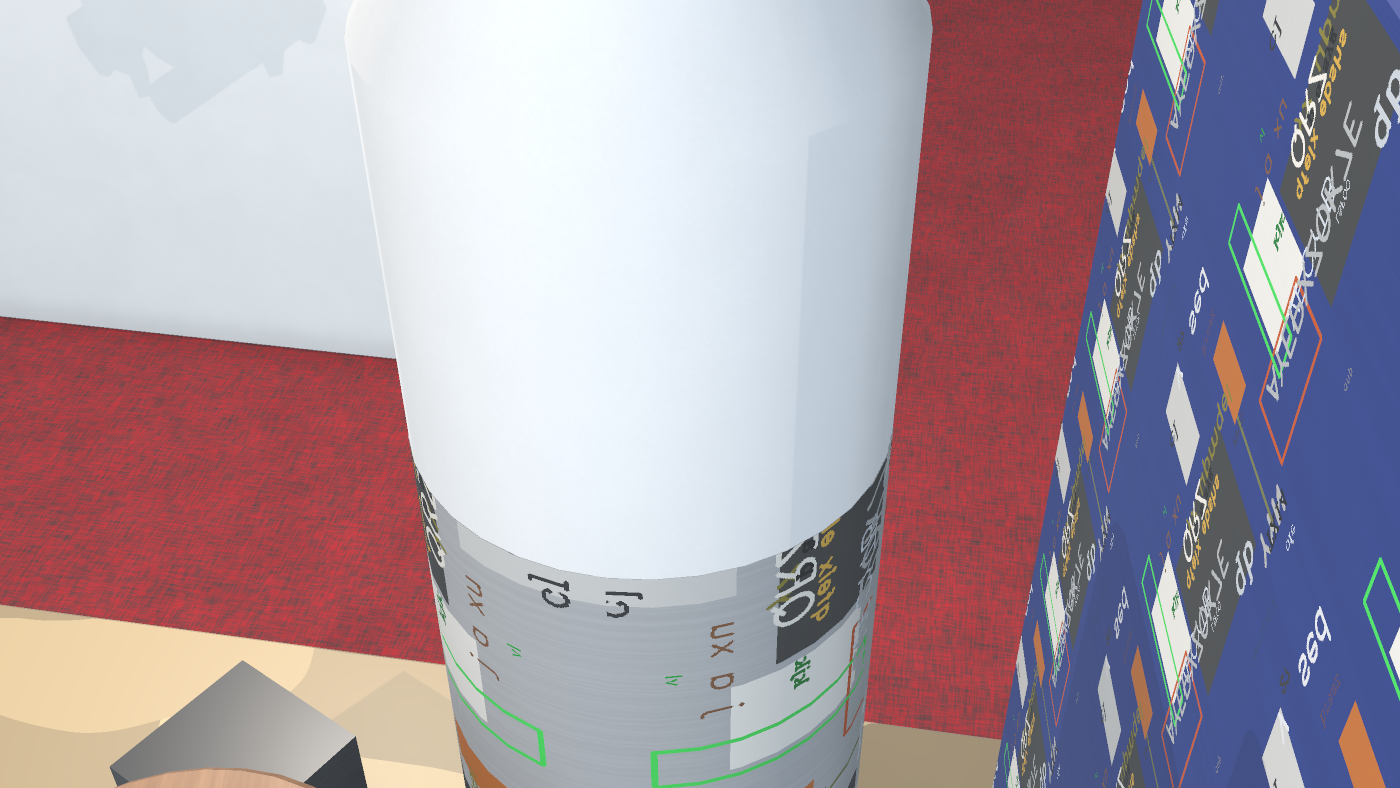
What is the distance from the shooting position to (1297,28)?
0.161 metres

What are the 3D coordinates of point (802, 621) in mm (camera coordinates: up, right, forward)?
(-39, 18, 267)

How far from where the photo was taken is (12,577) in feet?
4.310

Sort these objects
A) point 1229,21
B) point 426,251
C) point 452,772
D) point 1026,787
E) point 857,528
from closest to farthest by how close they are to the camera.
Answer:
point 1229,21
point 426,251
point 857,528
point 1026,787
point 452,772

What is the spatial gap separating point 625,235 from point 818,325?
36 mm

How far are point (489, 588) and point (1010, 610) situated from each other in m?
1.070

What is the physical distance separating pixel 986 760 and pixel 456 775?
0.141 meters

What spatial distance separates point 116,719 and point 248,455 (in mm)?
1046

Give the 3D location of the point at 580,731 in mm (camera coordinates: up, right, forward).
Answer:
(-60, -21, 275)

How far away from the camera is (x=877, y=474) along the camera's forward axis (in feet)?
0.876

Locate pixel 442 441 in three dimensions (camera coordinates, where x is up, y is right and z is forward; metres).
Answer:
(-0.008, -0.042, 0.248)

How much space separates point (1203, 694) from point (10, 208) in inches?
60.01

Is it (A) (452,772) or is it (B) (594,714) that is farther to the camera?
(A) (452,772)

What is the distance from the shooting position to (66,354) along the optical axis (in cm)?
155.4

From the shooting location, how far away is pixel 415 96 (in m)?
0.207

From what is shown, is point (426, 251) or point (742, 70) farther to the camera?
point (426, 251)

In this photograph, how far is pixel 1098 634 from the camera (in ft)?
0.807

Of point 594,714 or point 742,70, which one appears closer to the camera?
point 742,70

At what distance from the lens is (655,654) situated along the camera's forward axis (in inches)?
10.20

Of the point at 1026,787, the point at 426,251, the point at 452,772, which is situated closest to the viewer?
the point at 426,251

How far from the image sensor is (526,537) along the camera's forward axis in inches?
9.77

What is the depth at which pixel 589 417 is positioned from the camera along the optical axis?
227 mm
